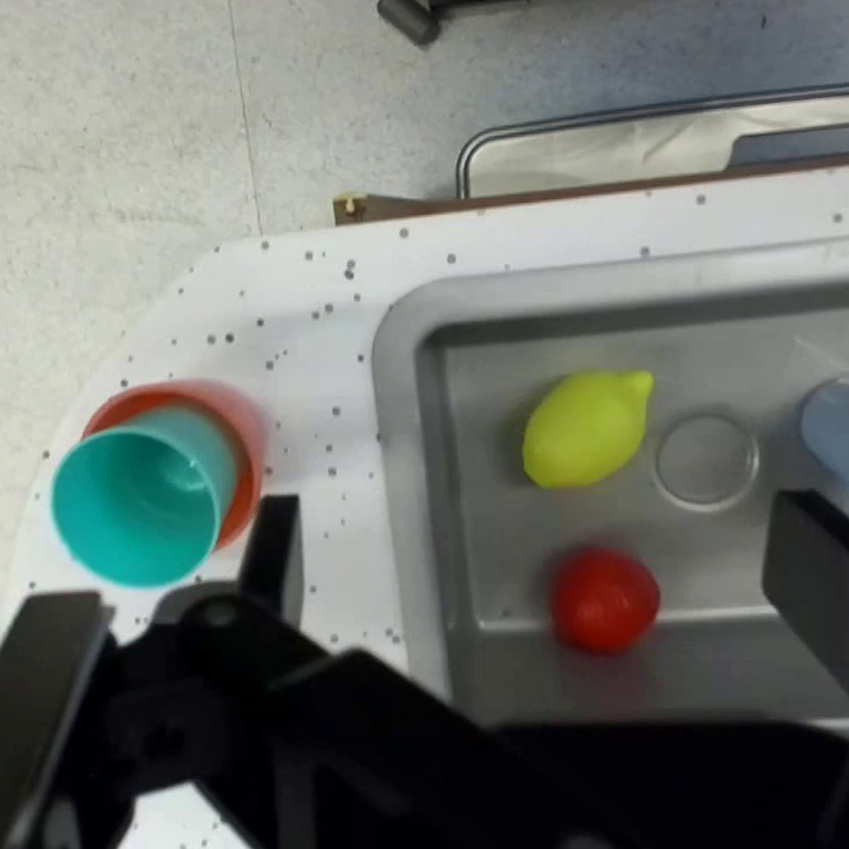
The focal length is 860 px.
Is the round drain narrow enough to go between the gripper's fingers at their full opening of 0.02 m? Answer: no
Using the wrist camera's axes, express the position of the smooth teal cup located at (147, 475) relative to the coral-red cup located at (210, 396) as left/right, up/down and forward/back distances. Answer: left: 0.026 m, then down: 0.026 m, then forward: 0.022 m
Must the yellow lemon go left or right to be in the horizontal centre of the picture? Answer: left
The smooth teal cup located at (147, 475) is where the round drain has to end up. Which way does it move, left or right? Answer: left
